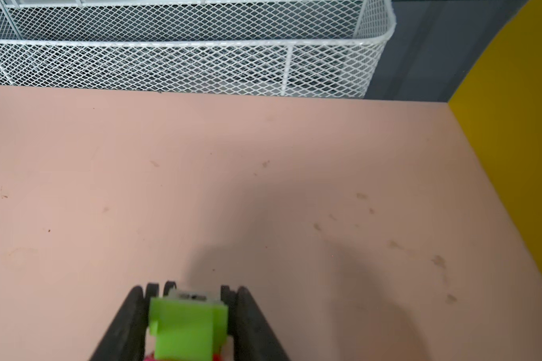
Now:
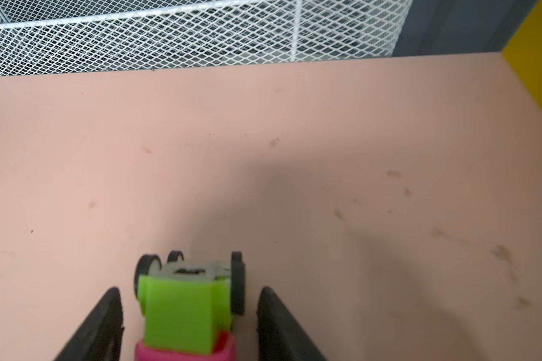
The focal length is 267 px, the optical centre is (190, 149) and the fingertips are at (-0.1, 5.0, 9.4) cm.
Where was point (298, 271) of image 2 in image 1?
[280, 271]
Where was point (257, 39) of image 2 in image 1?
[254, 75]
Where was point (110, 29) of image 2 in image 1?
[125, 55]
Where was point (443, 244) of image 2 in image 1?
[396, 253]
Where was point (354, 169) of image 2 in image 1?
[330, 191]
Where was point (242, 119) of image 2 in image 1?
[239, 143]
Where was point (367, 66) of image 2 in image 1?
[344, 105]
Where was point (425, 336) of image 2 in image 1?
[378, 324]
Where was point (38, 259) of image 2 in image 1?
[57, 257]
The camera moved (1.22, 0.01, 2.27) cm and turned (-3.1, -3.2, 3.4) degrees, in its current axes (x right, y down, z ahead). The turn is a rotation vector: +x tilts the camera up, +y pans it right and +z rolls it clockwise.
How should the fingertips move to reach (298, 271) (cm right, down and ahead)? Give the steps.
Match in image 1: (280, 271)
Lens distortion: small
Without the rotation = (280, 271) rotated by (3.1, 3.2, -3.4) degrees = (301, 250)
Shift in y = 250 - 271 = -21 px
Pixels from centre = 250 - 149 = 101 px
Depth = (focal length * move down - pixels from centre * move ahead) / shift = (267 * 0.01 - 101 * 2.27) / (-21) = (2.67 - 229.27) / (-21) = -226.6 / (-21) = 10.8 cm
Right of the camera: about 4.4 cm
Down from the camera: about 4.6 cm
From the fingertips = (right, down, depth) - fingertips = (4.4, 4.6, 10.8) - (-0.1, 5.0, 9.4) = (4.5, -0.4, 1.4) cm
Is that point where the fingertips would close? maybe
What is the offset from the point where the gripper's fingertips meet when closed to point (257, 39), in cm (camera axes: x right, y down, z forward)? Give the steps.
Match in image 1: (254, 75)
Lens distortion: small, but non-square pixels can throw off triangulation
Depth by eye: about 17.3 cm
Right of the camera: about 4.4 cm
Down from the camera: about -6.7 cm
From the fingertips = (right, down, depth) - fingertips = (4.4, -6.7, 17.3) - (-0.1, 5.0, 9.4) = (4.5, -11.7, 7.9) cm
Is that point where the fingertips would close? no
